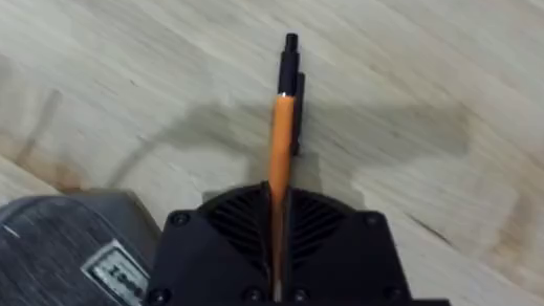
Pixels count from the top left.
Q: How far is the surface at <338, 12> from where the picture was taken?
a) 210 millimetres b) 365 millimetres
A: a
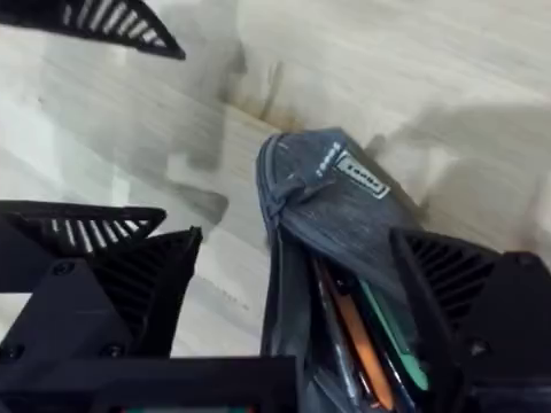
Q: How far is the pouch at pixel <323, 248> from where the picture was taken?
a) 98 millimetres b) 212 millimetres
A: b
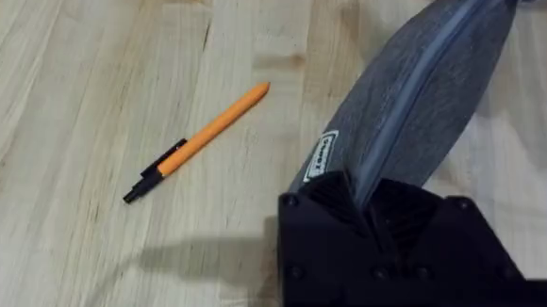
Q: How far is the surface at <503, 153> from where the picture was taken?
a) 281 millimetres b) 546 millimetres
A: a
